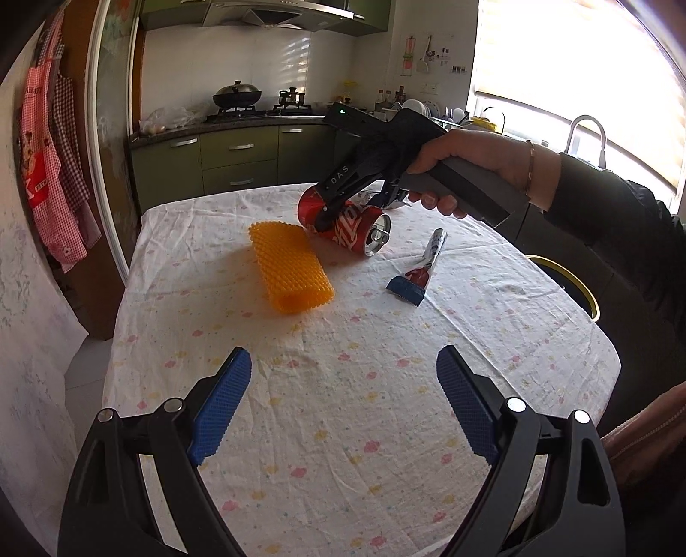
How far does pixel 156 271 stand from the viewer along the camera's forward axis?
25.7cm

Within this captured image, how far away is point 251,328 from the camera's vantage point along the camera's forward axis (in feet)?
0.71

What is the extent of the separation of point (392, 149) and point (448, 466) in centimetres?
26.2

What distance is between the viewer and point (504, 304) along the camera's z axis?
0.913 ft

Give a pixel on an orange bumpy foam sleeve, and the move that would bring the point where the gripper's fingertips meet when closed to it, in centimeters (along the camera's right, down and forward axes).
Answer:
(292, 268), offset (-4.5, -4.8, 11.3)

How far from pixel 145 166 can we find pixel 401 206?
1.36m

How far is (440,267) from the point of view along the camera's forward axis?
32.5cm

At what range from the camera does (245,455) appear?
13.3 centimetres

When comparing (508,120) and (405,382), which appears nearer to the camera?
(405,382)

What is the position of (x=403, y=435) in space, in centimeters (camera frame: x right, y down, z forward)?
(4.3, 10.4, 15.5)

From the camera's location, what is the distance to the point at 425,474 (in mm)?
132

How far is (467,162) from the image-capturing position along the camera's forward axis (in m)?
0.20

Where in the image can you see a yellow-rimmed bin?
(588, 296)

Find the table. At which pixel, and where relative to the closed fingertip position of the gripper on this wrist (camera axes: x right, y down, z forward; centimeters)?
[343,429], offset (0.2, 6.3, 2.6)

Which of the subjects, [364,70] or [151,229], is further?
[364,70]

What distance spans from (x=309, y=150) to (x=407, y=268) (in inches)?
58.22

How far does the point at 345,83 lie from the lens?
5.844 feet

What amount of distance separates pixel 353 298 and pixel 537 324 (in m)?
0.23

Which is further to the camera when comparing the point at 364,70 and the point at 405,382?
the point at 364,70

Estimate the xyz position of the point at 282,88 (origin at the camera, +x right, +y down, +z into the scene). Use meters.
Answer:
(-0.441, -1.477, 1.574)

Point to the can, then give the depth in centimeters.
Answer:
(347,223), 29.1 centimeters
